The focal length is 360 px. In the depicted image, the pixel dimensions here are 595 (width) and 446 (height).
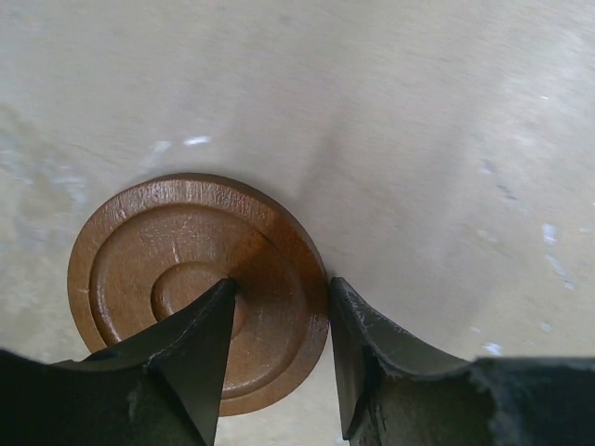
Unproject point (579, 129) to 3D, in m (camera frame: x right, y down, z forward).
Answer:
(0.097, -0.034, 0.125)

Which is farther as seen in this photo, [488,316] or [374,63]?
[488,316]

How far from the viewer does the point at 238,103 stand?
0.433 ft

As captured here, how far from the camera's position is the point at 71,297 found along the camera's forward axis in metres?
0.155

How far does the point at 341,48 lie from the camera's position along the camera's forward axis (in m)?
0.124

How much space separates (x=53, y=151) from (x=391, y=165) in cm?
13.3

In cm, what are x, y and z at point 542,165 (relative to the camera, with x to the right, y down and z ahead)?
(8.7, -2.2, 13.0)

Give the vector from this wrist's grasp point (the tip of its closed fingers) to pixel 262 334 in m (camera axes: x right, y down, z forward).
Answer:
(-0.008, 0.020, 0.004)

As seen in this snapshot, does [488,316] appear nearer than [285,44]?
No

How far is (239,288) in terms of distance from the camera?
0.147 m

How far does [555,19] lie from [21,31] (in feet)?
0.605

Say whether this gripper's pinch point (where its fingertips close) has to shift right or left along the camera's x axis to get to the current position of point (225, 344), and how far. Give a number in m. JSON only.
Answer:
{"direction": "left", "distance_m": 0.017}

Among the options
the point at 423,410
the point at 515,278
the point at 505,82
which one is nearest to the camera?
the point at 423,410

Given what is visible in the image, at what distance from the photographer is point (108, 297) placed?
0.154 metres

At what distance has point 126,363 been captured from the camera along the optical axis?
0.066 meters

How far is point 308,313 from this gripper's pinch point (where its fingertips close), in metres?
0.015

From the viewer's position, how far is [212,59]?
128 mm

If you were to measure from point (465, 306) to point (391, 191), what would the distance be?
5.8 centimetres

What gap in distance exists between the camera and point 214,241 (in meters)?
0.142

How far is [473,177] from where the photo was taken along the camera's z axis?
133 mm

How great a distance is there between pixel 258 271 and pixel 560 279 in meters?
0.120

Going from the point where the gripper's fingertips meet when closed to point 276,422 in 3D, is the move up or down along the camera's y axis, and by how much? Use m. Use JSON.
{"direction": "down", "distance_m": 0.071}

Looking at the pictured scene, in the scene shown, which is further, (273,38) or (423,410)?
(273,38)

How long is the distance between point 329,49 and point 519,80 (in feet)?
0.215

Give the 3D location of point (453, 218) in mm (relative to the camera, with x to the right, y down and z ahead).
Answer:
(58, -3, 138)

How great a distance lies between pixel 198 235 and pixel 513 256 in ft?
0.407

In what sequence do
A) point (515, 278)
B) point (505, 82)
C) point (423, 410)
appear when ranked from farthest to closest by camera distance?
point (515, 278)
point (505, 82)
point (423, 410)
